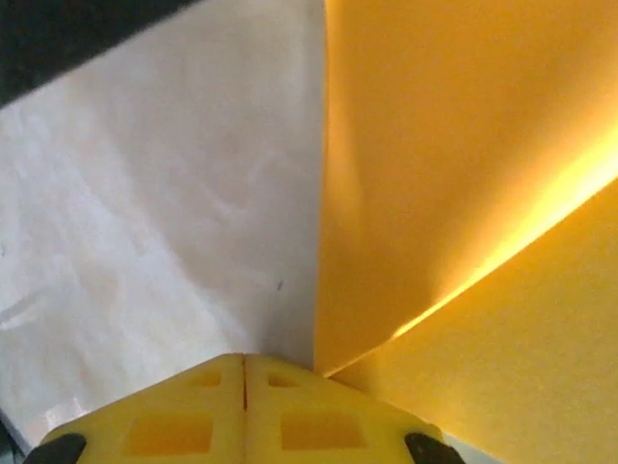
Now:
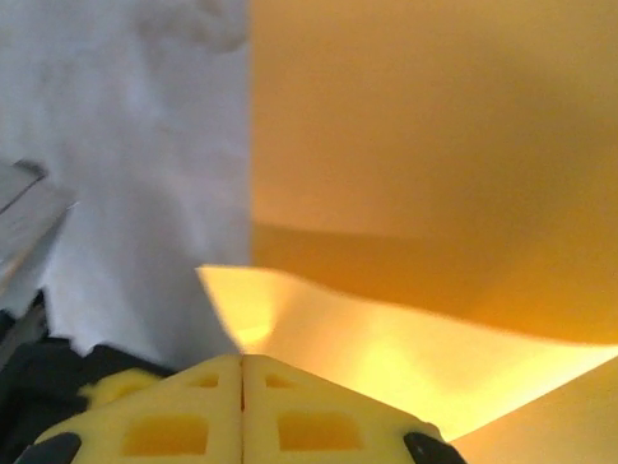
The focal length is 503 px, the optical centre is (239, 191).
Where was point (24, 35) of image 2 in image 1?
out of view
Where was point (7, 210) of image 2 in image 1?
out of view
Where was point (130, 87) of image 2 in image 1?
out of view
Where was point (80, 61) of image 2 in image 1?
out of view
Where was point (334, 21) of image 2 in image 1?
out of view
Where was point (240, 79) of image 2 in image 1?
out of view
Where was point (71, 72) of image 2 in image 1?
out of view
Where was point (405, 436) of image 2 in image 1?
on the gripper
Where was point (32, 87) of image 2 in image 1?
out of view
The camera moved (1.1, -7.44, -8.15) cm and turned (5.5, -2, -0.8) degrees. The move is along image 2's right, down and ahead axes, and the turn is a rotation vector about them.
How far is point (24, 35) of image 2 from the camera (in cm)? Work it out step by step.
Match in image 1: out of view, so can't triangulate
Estimated depth ≈ 26.4 cm
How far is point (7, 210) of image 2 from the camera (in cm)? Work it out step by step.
Match in image 1: out of view, so can't triangulate
Estimated depth ≈ 10.5 cm
